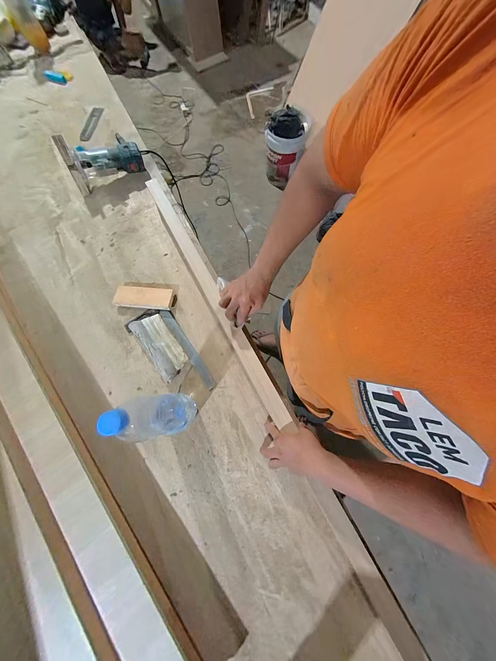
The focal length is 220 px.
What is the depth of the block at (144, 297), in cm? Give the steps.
Edge pixels: (114, 295), (174, 299)
True size ≈ 18.3 cm
Apparent size = √((174 − 114)² + (299 − 295)²) = 60 px
Distance = focal length × true size / apparent size = 220 × 18.3 / 60 = 67.1 cm
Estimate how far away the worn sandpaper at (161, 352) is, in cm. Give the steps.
Edge pixels: (139, 316), (180, 373)
True size ≈ 19.9 cm
Apparent size = √((180 − 139)² + (373 − 316)²) = 70 px
Distance = focal length × true size / apparent size = 220 × 19.9 / 70 = 62.5 cm
